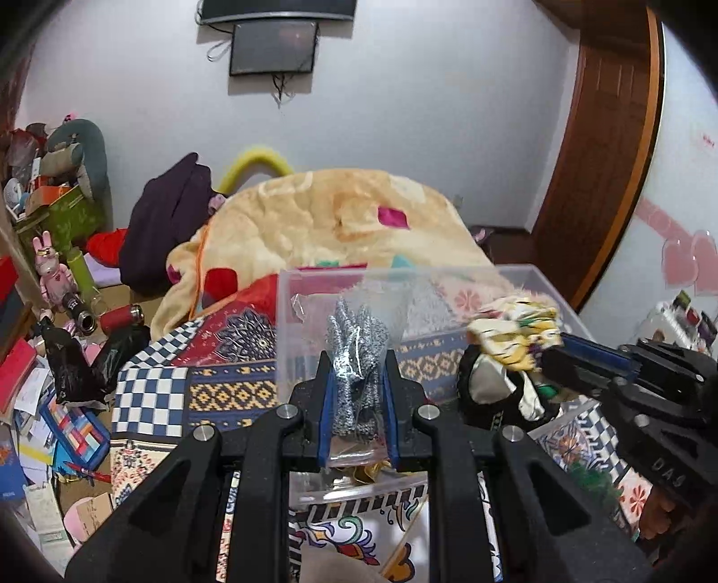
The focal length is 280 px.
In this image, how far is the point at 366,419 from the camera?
0.103 m

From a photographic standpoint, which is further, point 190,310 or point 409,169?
point 409,169

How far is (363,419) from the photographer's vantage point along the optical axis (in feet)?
0.337

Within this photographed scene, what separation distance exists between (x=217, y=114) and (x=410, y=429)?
147.8cm

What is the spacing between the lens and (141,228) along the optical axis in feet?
1.755

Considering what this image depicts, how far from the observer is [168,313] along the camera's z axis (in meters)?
0.411

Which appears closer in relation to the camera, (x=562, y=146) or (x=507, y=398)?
(x=507, y=398)

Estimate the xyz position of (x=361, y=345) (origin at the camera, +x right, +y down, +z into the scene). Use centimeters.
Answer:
(0.1, 2.3, 11.5)

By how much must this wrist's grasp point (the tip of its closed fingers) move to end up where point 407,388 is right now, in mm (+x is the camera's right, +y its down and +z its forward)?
(17, 0, -39)

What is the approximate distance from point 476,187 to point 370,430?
1984mm

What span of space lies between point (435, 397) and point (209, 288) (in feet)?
1.478

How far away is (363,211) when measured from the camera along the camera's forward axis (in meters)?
0.672

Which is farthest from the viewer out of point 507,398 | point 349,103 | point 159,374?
point 349,103

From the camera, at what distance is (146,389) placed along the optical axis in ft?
0.596

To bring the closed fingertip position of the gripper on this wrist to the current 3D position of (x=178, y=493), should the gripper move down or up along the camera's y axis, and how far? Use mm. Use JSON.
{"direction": "down", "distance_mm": 18}

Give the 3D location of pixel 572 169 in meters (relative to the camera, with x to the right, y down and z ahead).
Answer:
(1.623, -0.919, 1.486)

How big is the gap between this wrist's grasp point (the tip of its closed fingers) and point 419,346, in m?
0.138

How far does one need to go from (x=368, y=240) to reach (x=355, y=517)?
52.1cm

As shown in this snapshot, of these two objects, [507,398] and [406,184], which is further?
[406,184]

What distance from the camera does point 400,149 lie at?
142.2 centimetres

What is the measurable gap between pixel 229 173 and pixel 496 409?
146.6 centimetres

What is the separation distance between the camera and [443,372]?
0.234 m

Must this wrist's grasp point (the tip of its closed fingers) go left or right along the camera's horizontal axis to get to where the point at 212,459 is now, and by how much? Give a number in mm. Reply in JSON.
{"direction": "left", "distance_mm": 39}

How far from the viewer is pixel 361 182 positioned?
2.324ft

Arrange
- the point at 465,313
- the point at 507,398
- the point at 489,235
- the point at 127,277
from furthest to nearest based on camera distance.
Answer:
the point at 489,235 > the point at 127,277 > the point at 465,313 > the point at 507,398

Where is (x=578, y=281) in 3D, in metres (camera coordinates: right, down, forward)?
(1.635, -0.062, 1.588)

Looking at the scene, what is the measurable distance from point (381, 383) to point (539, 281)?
0.230m
